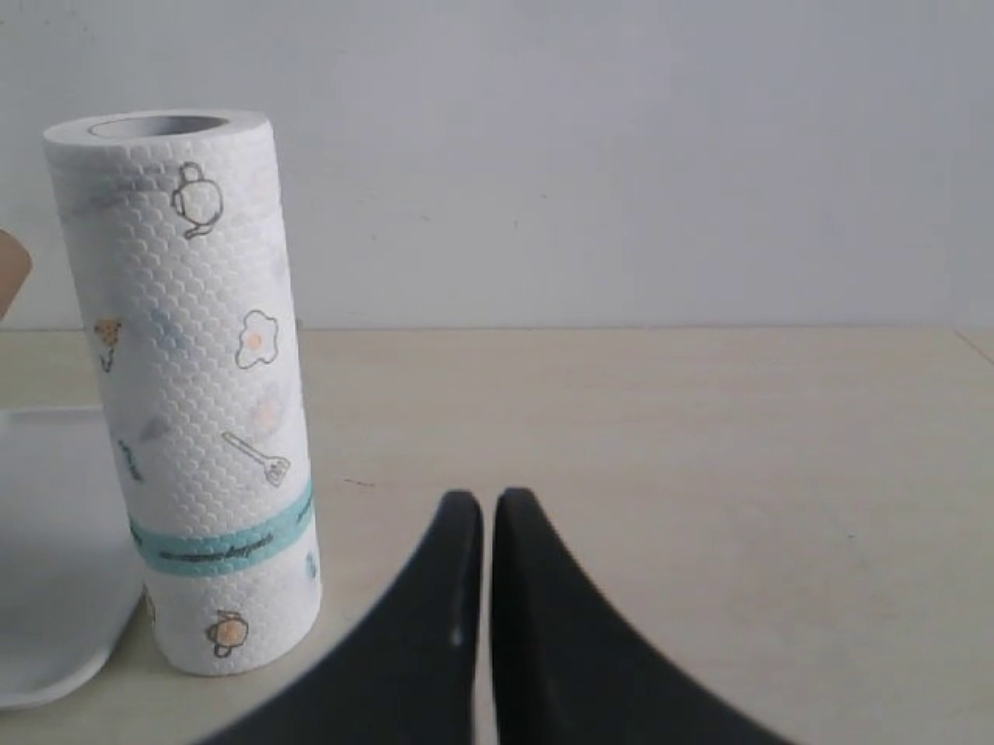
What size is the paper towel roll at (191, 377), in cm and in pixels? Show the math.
Actual span ~ 25.6 cm
Edges: (154, 112), (234, 672)
Span in the image = sqrt((234 - 154)**2 + (672 - 112)**2) = 566 px
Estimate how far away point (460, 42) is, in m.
0.605
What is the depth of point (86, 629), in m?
0.388
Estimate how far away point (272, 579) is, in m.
0.357
